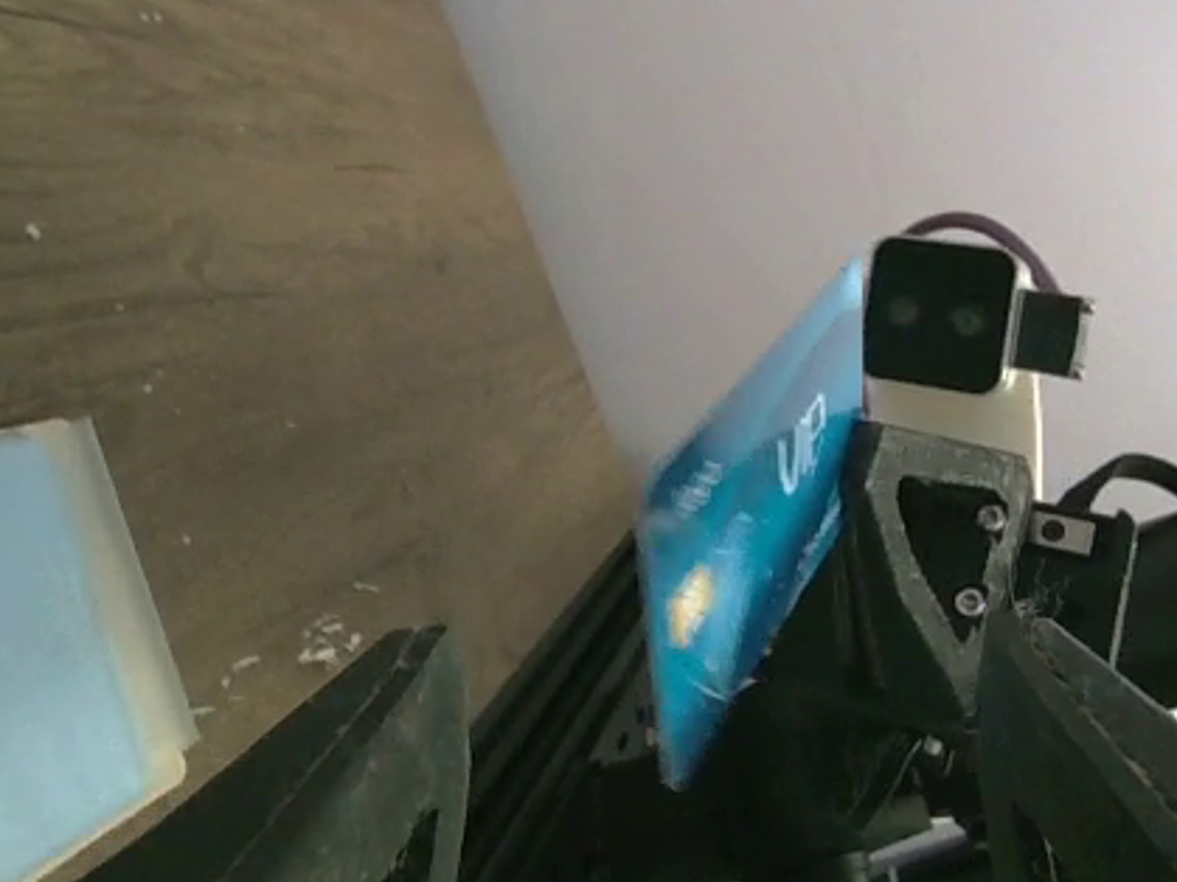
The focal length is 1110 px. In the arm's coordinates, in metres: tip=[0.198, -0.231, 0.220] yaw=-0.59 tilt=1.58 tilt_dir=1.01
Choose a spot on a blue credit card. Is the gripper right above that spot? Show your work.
Blue credit card: pixel (740, 523)
Where the gripper would land: left of the picture
Error right in the picture ≈ 0.028 m
Error up in the picture ≈ 0.067 m
Picture right, in the arm's axes = (cos(yaw), sin(yaw)) = (cos(-0.59), sin(-0.59)) = (0.831, -0.556)
Picture up, in the arm's axes = (-sin(yaw), cos(yaw)) = (0.556, 0.831)
Move = error right · picture right + error up · picture up = 0.028 · (0.831, -0.556) + 0.067 · (0.556, 0.831) = (0.061, 0.040) m
Target = tip + move = (0.198, -0.231) + (0.061, 0.040) = (0.259, -0.191) m
Distance to move = √(0.061² + 0.040²) = 0.073 m
Lined up (within 0.02 m)? 0.073 ≥ 0.02, so no
